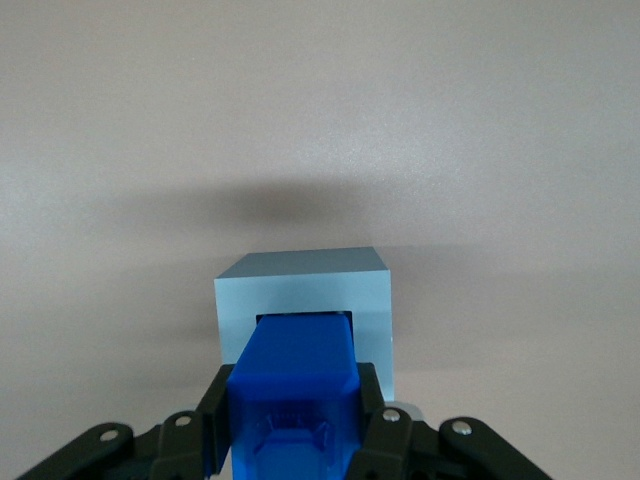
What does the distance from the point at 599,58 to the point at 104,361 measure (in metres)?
0.41

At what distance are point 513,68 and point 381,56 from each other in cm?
9.0

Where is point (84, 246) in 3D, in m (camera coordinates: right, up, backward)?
(-0.175, -0.004, -0.278)

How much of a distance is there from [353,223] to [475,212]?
0.09 metres

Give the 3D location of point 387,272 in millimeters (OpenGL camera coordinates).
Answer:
(32, -16, -198)

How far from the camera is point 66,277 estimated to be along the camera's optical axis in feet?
0.92

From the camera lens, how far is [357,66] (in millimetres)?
259

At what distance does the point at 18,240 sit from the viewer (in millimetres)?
278

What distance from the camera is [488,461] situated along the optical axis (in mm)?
85

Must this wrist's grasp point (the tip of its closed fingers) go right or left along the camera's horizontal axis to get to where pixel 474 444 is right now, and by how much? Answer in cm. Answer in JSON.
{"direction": "right", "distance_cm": 4.6}

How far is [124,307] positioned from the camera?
283 mm

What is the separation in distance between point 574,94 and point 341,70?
0.16 metres

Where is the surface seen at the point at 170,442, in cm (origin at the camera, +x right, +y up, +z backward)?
(-3.9, -5.1, -9.7)

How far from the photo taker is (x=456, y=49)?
0.26 m

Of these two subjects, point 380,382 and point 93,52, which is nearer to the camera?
point 380,382

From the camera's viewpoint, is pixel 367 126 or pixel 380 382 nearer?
pixel 380 382

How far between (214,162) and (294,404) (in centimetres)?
18.9

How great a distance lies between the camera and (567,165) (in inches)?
10.43

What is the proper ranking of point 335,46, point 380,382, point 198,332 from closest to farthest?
1. point 380,382
2. point 335,46
3. point 198,332

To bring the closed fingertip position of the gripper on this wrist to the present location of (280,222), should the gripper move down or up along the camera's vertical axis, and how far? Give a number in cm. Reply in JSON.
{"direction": "up", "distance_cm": 6.6}

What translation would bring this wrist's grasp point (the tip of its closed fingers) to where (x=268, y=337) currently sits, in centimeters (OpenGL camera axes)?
(-1.5, 1.0, -1.9)

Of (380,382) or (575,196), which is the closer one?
(380,382)

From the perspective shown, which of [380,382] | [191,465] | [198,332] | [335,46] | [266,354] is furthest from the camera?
[198,332]

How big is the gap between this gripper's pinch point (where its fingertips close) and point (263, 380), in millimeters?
25

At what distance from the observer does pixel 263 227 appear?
274 mm

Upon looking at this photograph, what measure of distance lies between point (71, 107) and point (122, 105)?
0.04m

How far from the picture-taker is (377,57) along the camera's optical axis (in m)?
0.26
